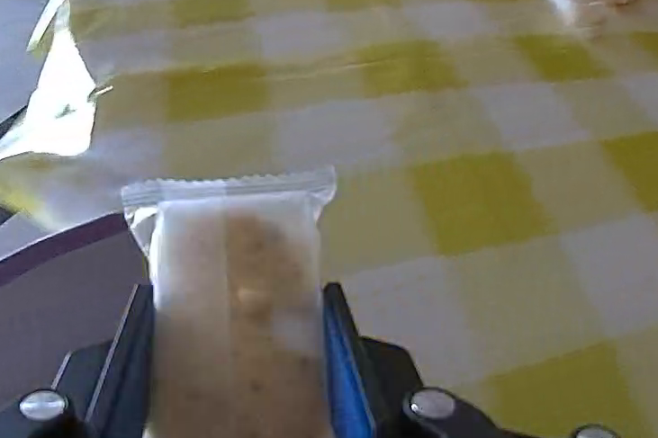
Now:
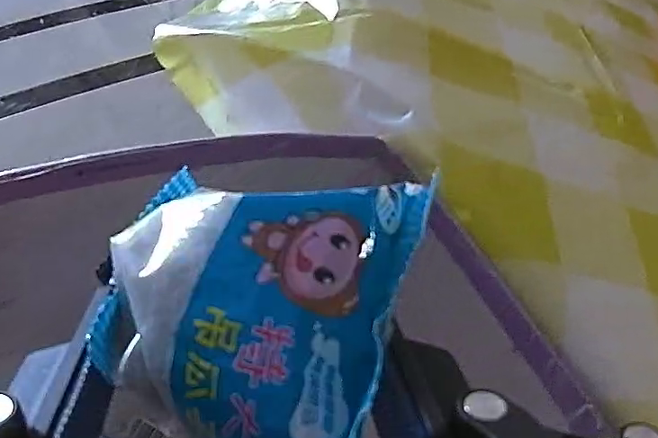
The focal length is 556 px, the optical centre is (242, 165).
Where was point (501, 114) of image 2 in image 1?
[245, 131]
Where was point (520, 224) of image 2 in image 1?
hidden
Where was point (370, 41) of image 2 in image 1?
[110, 116]
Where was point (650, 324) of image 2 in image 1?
[442, 293]
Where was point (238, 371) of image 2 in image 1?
moved
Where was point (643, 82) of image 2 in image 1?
[447, 5]
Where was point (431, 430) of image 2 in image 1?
on the gripper
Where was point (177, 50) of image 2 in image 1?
out of view
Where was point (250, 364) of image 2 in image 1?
moved
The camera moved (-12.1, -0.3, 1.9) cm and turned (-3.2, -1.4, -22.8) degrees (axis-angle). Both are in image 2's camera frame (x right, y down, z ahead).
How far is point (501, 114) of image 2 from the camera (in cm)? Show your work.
Same point in image 1: (245, 131)
Lens distortion: too large to triangulate
Estimated depth ≈ 27.6 cm
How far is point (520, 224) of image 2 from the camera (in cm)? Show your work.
Same point in image 1: hidden, so can't triangulate
Estimated depth ≈ 22.2 cm
